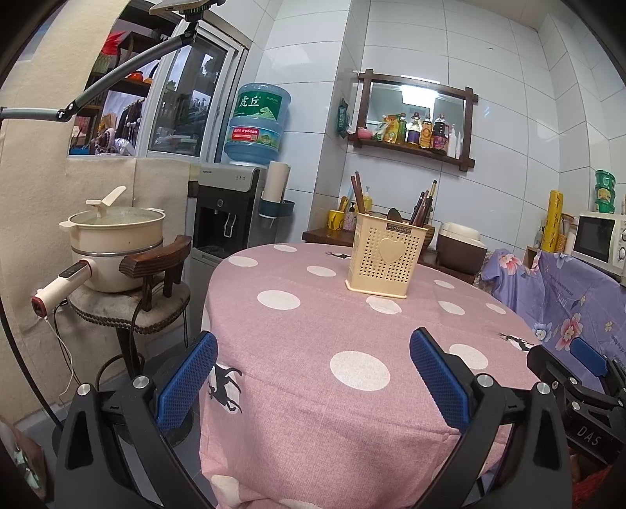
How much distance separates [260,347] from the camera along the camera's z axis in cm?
25.9

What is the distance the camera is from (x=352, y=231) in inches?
51.51

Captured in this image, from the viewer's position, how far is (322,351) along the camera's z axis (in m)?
0.273

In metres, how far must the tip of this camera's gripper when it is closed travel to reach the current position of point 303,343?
0.165

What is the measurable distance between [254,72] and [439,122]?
1095 millimetres

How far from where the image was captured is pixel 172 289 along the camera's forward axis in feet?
1.775

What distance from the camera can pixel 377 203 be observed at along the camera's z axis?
1.372 m

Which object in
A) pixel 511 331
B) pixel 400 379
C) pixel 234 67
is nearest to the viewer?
pixel 400 379

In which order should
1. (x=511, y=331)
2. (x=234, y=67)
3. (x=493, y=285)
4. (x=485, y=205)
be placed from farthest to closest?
1. (x=485, y=205)
2. (x=234, y=67)
3. (x=493, y=285)
4. (x=511, y=331)

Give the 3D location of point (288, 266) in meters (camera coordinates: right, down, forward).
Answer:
(-0.059, 0.009, 0.561)

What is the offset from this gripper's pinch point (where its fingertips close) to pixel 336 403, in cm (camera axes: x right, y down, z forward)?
(2.2, 9.6, 6.5)

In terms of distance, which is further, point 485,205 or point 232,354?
point 485,205

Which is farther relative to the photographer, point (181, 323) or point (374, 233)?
point (181, 323)

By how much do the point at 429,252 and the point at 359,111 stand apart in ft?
3.105

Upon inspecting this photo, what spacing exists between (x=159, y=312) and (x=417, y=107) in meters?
1.609

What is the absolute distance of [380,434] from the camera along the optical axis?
0.165 m

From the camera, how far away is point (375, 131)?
3.968ft

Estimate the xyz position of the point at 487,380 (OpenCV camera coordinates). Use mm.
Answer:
(61, 41, 60)

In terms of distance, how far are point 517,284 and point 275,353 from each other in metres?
0.997

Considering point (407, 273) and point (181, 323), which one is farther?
point (181, 323)

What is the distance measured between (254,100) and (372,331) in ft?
3.300

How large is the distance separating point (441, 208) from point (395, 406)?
51.91 inches

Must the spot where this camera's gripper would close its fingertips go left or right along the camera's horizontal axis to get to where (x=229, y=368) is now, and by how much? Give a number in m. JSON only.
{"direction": "left", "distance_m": 0.091}

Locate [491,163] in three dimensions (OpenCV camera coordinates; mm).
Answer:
(1065, -589, 1049)

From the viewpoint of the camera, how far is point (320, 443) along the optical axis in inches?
6.33

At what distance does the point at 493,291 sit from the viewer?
30.79 inches

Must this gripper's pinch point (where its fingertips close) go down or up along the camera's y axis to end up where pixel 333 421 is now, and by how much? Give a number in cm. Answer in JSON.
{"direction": "down", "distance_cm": 10.4}
